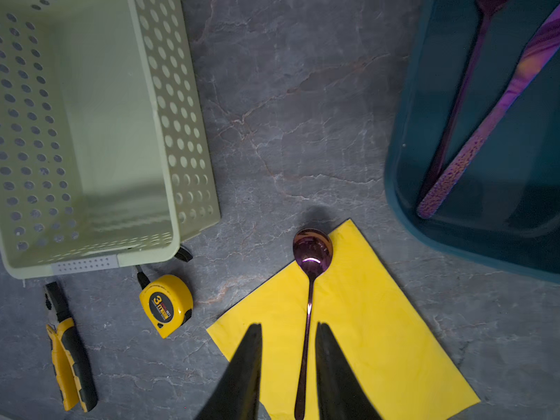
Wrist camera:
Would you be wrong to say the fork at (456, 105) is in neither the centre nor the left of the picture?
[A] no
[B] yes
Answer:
[A] no
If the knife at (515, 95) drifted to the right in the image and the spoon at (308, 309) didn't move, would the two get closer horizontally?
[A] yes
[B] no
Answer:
[B] no
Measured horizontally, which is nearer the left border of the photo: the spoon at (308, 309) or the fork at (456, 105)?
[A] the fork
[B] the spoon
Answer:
[B] the spoon
